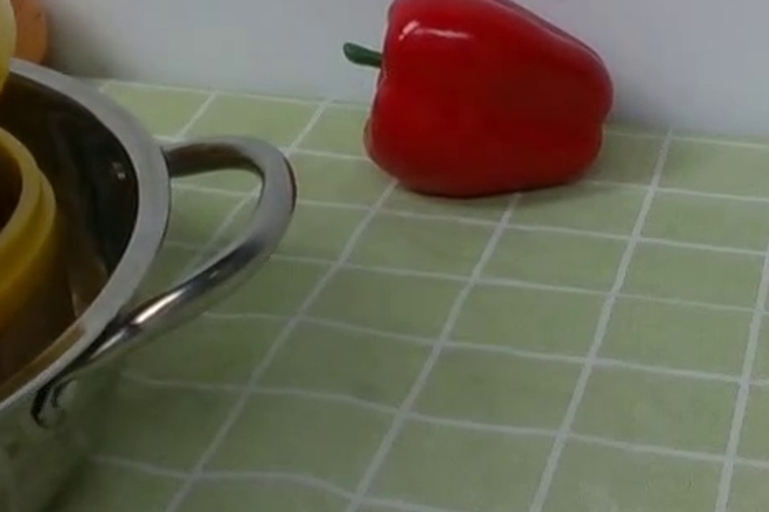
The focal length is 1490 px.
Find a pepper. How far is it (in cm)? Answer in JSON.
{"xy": [492, 98], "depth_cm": 52.9}
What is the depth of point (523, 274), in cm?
51.1
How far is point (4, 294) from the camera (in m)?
0.36
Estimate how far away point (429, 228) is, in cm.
53.8
